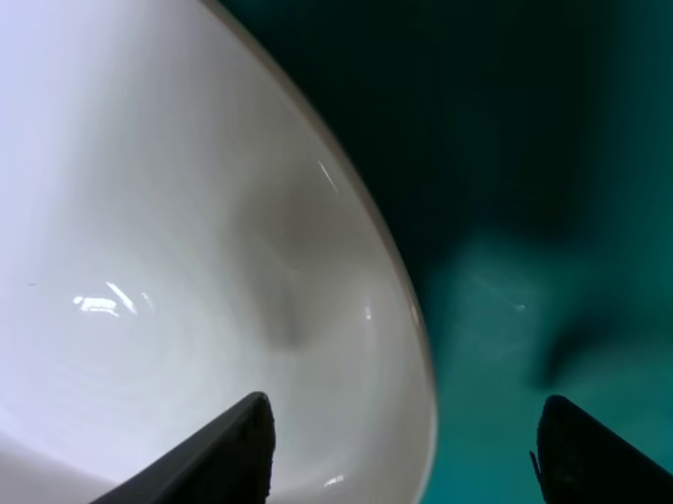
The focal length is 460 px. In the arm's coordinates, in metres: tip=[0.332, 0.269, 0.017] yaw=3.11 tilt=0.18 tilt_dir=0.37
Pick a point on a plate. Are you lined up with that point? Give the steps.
Plate: at (185, 280)
Going straight down, the gripper lands at: (417, 358)
Gap right in the picture ~ -0.058 m
Gap up in the picture ~ 0.015 m
Picture right, in the arm's axes = (cos(yaw), sin(yaw)) = (cos(3.11), sin(3.11)) = (-1.000, 0.032)
Picture up, in the arm's axes = (-sin(yaw), cos(yaw)) = (-0.032, -1.000)
Move = gap right * picture right + gap up * picture up = -0.058 * (-1.000, 0.032) + 0.015 * (-0.032, -1.000) = (0.058, -0.017) m
Goal = tip + move = (0.332, 0.269) + (0.058, -0.017) = (0.390, 0.252) m
Length of the move = sqrt(0.058**2 + (-0.017)**2) = 0.060 m
Lined up (within 0.02 m)? 0.060 >= 0.02, so no
